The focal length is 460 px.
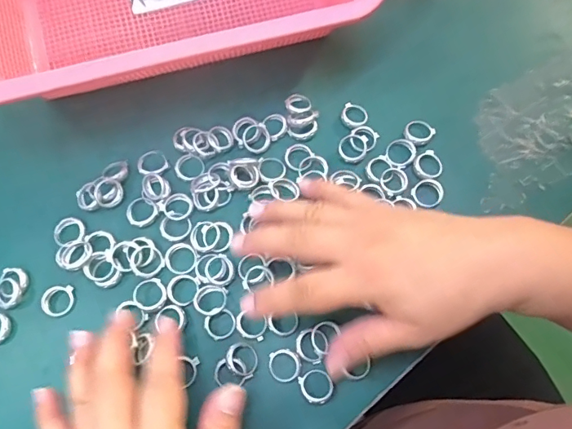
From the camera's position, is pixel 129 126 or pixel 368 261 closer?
pixel 368 261

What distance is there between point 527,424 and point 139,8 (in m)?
0.389

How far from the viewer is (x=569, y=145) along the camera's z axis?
33.7 centimetres

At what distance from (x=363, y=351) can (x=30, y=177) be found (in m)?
0.274

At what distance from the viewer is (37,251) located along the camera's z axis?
0.328 metres

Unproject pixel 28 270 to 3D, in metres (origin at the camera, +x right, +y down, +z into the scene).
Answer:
(-0.178, 0.039, 0.320)

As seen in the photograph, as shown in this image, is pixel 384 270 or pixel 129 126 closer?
pixel 384 270

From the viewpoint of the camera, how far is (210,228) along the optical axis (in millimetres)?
322

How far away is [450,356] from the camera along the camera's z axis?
0.528 metres

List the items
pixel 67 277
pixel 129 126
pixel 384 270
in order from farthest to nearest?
pixel 129 126 > pixel 67 277 > pixel 384 270

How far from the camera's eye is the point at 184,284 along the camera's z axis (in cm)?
31.2

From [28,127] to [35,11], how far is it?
0.319 ft

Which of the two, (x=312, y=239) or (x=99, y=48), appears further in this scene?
(x=99, y=48)

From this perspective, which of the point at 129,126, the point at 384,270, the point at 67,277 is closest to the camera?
the point at 384,270

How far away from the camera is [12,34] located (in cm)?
35.0

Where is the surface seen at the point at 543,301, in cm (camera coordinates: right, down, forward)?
(13.4, 4.5, 24.1)

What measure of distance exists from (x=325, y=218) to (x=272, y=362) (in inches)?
3.88

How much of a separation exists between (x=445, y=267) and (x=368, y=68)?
0.196 meters

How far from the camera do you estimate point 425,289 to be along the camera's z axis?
24.0cm

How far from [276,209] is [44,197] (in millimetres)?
182

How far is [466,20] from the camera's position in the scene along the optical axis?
376 mm

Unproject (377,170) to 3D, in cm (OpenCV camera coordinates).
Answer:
(6.6, -3.2, 33.6)

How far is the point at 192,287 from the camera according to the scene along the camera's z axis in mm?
312
